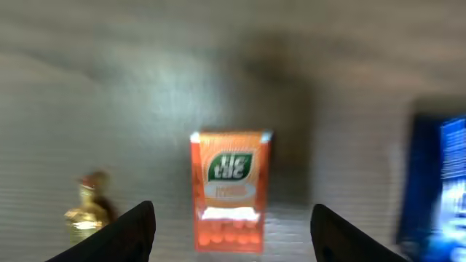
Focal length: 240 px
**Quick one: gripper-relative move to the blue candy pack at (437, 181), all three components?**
0.091 m to the right / 0.010 m up / 0.018 m forward

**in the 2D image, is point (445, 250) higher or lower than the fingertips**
lower

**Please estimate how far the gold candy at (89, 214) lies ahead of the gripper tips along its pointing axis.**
around 0.017 m

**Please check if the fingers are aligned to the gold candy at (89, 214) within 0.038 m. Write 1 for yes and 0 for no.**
0

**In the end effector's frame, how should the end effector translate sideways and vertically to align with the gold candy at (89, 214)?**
0.075 m to the left / 0.021 m down

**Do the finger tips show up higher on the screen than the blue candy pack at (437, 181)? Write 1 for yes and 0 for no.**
0

